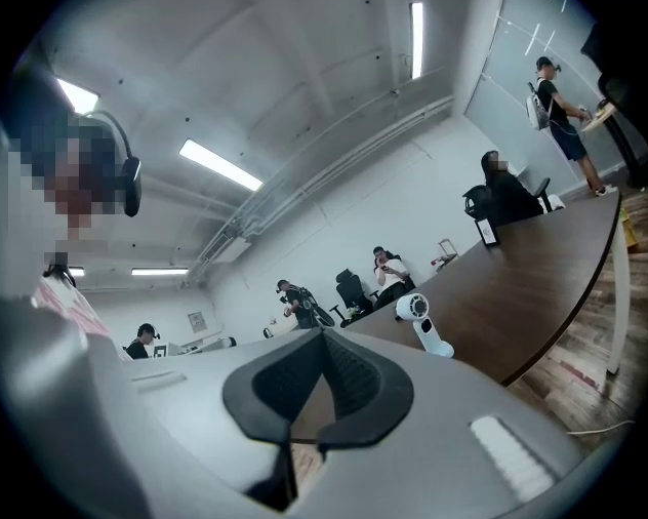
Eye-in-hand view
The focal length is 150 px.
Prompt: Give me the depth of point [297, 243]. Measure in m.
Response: 3.268

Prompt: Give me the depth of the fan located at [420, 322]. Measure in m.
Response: 0.309

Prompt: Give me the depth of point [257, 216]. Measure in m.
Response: 3.007

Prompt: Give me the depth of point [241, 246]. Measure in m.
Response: 3.331

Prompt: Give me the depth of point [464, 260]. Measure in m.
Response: 0.678

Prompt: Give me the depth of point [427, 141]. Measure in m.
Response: 2.302

